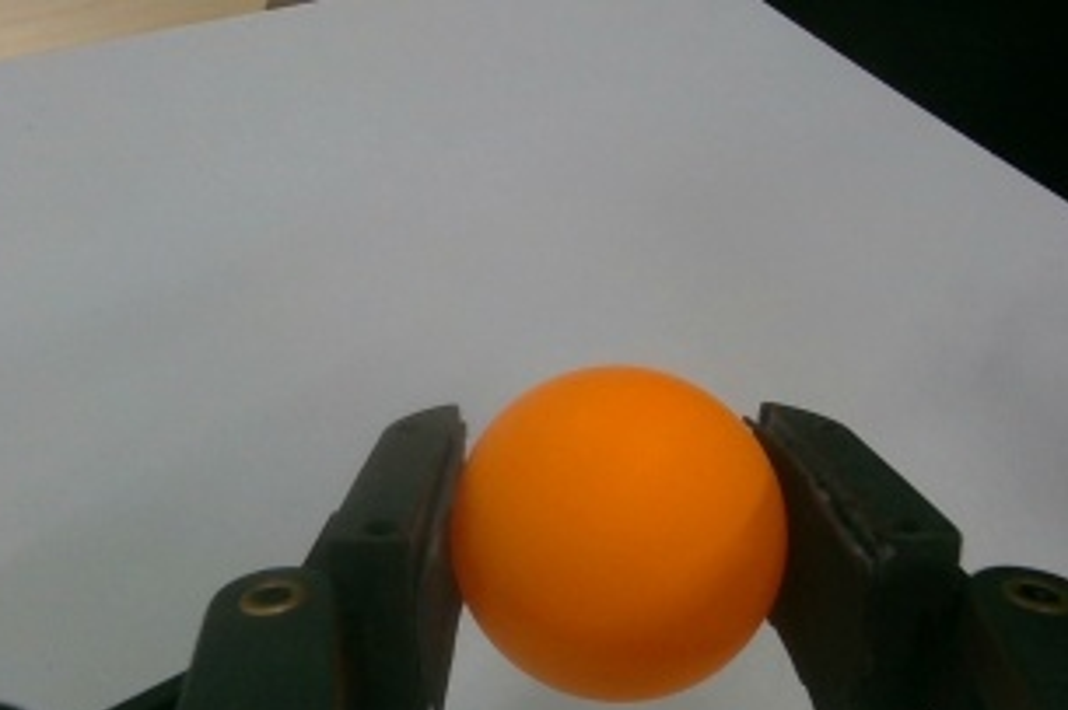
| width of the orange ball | 1.3 inches |
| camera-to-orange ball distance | 2.7 inches |
